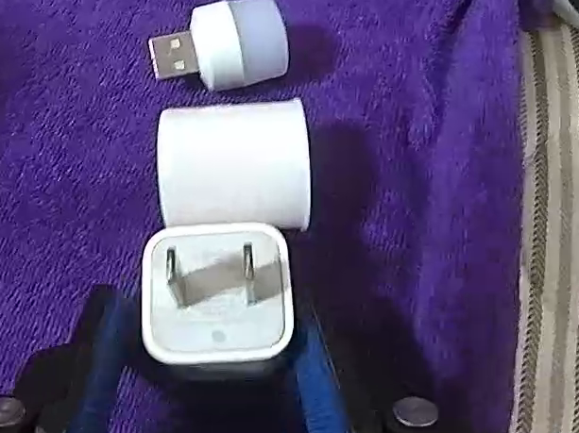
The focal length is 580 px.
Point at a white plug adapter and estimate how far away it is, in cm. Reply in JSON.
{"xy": [220, 307], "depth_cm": 10.2}
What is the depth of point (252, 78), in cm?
14.8
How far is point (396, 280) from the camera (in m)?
0.129
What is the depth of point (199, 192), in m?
0.119
